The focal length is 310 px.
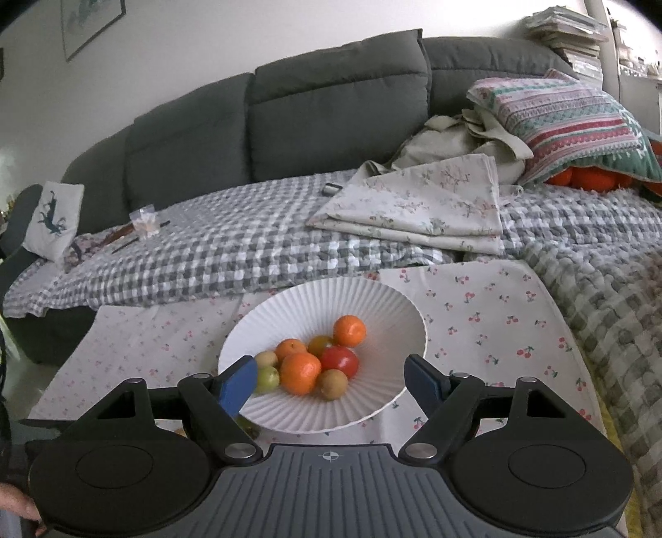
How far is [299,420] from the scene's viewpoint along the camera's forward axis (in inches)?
9.52

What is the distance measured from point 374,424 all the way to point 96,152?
5.200ft

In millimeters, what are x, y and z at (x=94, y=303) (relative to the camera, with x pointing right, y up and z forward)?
(-549, -40, 560)

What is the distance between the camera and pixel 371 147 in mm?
803

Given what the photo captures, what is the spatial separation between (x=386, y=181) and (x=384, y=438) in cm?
49.2

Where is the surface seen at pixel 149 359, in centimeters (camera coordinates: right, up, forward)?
(-27.6, -11.1, 39.8)

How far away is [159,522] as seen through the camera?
0.108 feet

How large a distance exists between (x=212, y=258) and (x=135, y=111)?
1.196 metres

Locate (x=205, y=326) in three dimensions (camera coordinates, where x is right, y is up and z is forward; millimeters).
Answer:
(-189, -61, 433)

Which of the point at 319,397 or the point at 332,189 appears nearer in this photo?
the point at 319,397

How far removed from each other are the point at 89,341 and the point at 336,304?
50.8 centimetres

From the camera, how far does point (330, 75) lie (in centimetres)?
78.6

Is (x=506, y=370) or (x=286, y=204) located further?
(x=286, y=204)

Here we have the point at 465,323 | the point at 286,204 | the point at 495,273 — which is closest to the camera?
the point at 465,323

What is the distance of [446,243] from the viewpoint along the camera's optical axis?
41.7cm

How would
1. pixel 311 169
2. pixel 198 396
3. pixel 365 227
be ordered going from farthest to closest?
1. pixel 311 169
2. pixel 365 227
3. pixel 198 396

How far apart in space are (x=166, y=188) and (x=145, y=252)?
545 millimetres

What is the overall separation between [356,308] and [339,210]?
0.199 m

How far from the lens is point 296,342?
1.054ft

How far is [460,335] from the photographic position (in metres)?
0.312

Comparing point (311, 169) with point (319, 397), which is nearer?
point (319, 397)

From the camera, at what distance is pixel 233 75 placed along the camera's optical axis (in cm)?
98.3

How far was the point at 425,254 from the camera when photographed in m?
0.411
